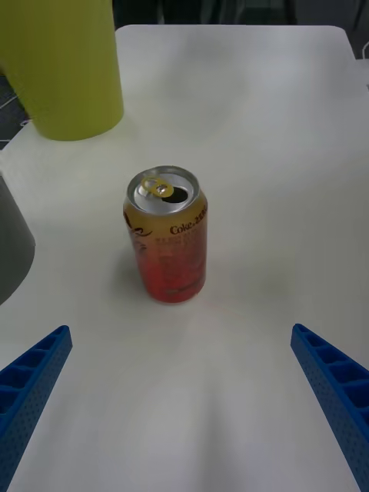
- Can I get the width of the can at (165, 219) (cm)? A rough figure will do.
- I'd estimate 6 centimeters.
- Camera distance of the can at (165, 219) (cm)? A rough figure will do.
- About 21 centimeters from the camera.
